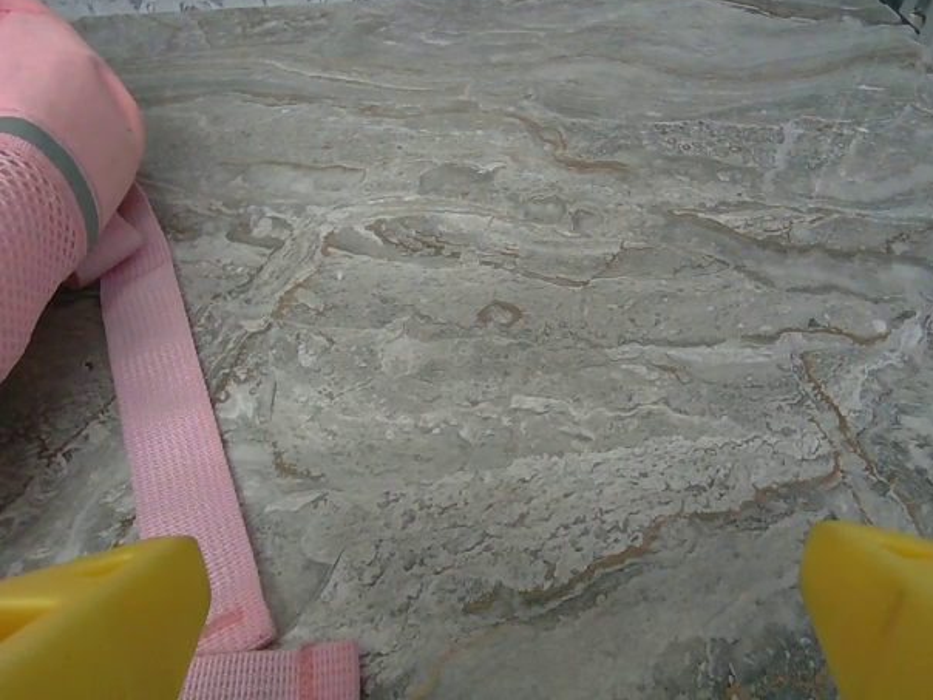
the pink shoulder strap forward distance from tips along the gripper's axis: 11 cm
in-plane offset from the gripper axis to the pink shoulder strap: Left: 13 cm, up: 2 cm
